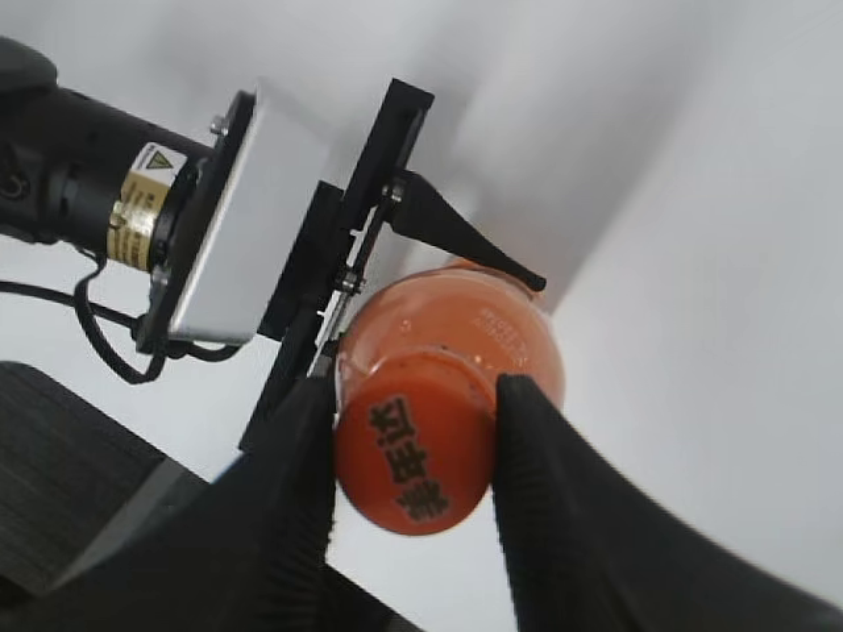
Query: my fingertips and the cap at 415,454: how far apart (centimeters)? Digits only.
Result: 1
